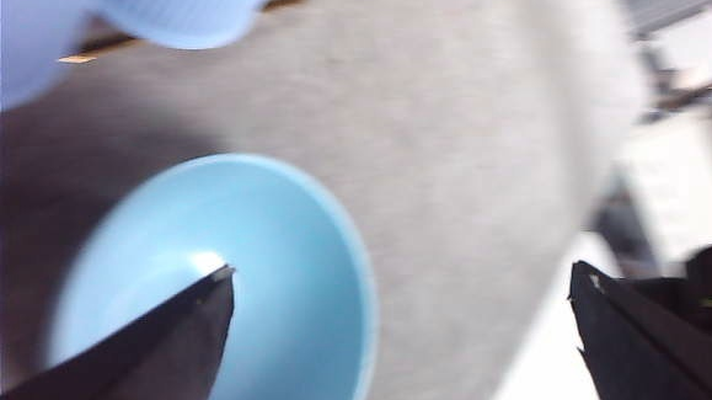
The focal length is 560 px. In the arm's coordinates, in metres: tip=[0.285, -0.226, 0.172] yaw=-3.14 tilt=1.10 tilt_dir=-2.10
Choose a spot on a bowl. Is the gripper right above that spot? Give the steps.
Bowl: pixel (247, 282)
Spot straight below the gripper: (128, 363)
Offset right in the image: about 0.035 m
Offset up in the image: about 0.035 m
Image right, in the arm's axes = (cos(yaw), sin(yaw)) = (cos(-3.14), sin(-3.14)) = (-1.000, -0.002)
Image up, in the arm's axes = (-sin(yaw), cos(yaw)) = (0.002, -1.000)
Move = offset right * image right + offset up * image up = 0.035 * (-1.000, -0.002) + 0.035 * (0.002, -1.000) = (-0.035, -0.035) m
New position = tip + move = (0.285, -0.226) + (-0.035, -0.035) = (0.250, -0.261) m
Length of the move = sqrt((-0.035)^2 + (-0.035)^2) = 0.049 m
Lined up (within 0.02 m)? 0.049 >= 0.02, so no
